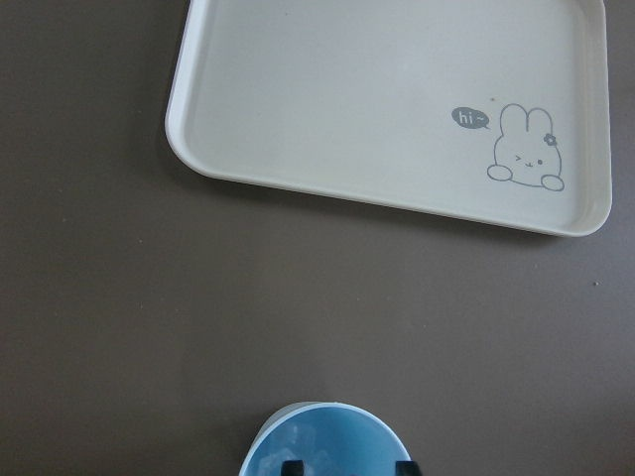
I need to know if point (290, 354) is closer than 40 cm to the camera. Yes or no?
yes

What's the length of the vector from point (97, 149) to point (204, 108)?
7.0 cm

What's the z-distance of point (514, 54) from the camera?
34.9 cm

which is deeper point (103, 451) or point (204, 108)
point (204, 108)

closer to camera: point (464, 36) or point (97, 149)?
point (97, 149)

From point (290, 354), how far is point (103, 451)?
11.3 cm

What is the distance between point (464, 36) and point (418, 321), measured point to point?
21.6 cm

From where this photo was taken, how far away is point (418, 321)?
29.4 cm

